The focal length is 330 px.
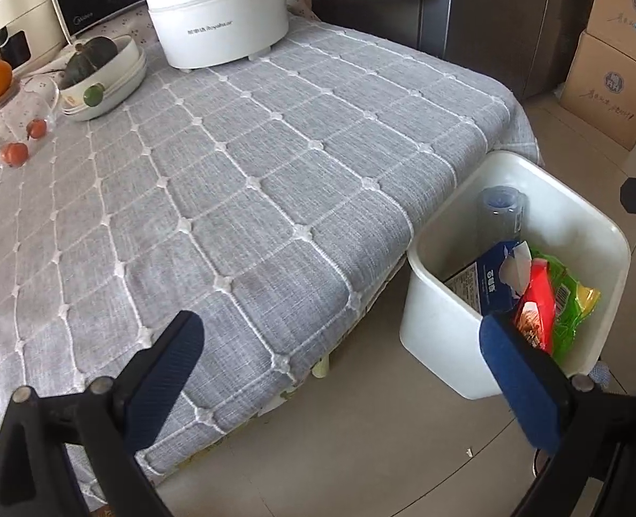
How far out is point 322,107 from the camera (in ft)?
1.099

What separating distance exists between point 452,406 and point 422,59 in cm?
51.1

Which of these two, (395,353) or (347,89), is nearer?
(347,89)

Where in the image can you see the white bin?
[439,323]

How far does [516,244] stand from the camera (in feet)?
1.142

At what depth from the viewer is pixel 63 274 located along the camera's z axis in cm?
24.7

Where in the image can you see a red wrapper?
(537, 307)

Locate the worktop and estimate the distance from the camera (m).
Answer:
(226, 184), 0.287 m

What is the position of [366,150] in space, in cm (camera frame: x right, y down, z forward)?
(4.5, -9.9, 28.9)

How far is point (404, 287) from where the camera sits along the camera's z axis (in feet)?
1.815

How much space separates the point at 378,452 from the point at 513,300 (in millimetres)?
293

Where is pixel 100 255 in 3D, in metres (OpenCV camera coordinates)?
(-0.199, 0.003, 0.255)

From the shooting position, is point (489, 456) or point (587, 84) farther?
point (587, 84)

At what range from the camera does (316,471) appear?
416 mm

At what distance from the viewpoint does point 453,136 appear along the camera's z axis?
288 mm

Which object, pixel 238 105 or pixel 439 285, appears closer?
pixel 439 285

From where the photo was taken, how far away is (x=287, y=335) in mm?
223

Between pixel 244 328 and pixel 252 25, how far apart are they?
0.407 meters

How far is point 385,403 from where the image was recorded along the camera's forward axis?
46.0cm

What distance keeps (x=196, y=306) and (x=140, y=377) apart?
15.2 cm
